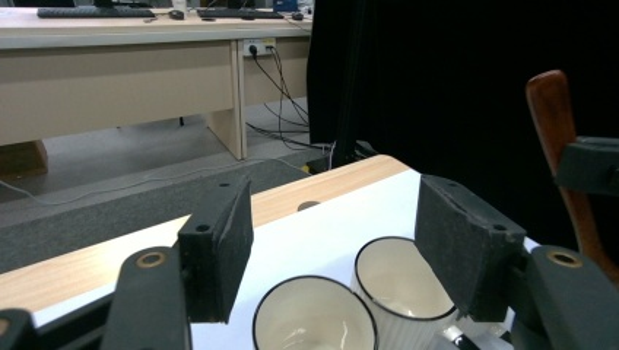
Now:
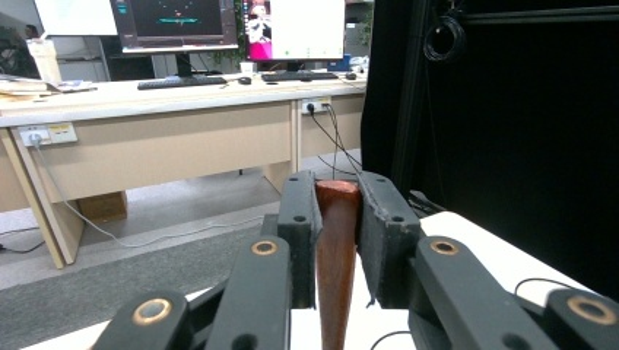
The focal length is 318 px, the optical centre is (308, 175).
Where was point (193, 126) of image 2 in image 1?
[115, 65]
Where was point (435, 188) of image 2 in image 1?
[381, 138]
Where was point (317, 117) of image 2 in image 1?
[260, 61]
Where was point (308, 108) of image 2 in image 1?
[250, 50]
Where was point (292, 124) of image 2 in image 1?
[233, 68]
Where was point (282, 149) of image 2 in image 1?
[223, 96]
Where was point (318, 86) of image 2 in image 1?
[261, 26]
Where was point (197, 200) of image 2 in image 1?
[132, 152]
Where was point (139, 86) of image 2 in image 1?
[40, 14]
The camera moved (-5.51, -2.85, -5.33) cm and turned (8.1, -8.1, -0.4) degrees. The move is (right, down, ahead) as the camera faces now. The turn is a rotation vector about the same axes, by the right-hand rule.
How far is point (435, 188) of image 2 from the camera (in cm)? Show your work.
Same point in image 1: (381, 138)
Lens distortion: small
Without the rotation = (381, 138) rotated by (-8.1, 8.1, 0.4) degrees = (430, 183)
Parallax in x = 430 − 435 = -5 px, too small to triangulate
Depth ≈ 160.9 cm
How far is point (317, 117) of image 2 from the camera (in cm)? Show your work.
Same point in image 1: (260, 61)
Lens distortion: small
Without the rotation = (260, 61) rotated by (-8.1, 8.1, 0.4) degrees = (307, 110)
Parallax in x = 307 − 317 = -10 px
Pixels from centre = 307 − 308 = -1 px
Depth = (focal length × move right − pixels from centre × move ahead) / parallax = (318 × (-5.51) − (-1) × (-5.33)) / (-10) = (-1752.18 − 5.33) / (-10) = -1757.51 / (-10) = 175.8 cm
